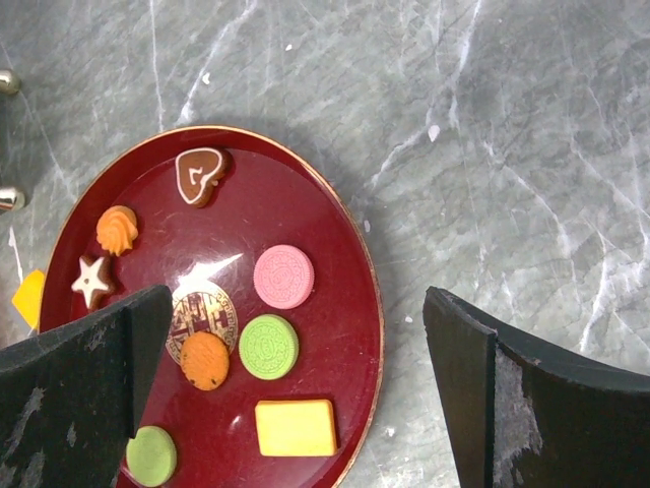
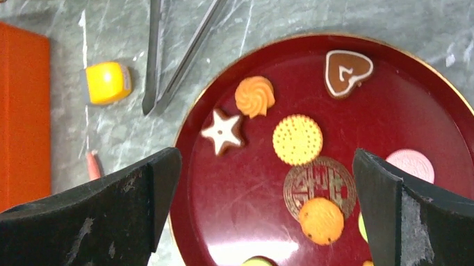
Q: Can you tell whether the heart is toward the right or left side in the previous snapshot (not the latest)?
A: Left.
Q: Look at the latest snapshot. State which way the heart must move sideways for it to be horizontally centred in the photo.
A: Left.
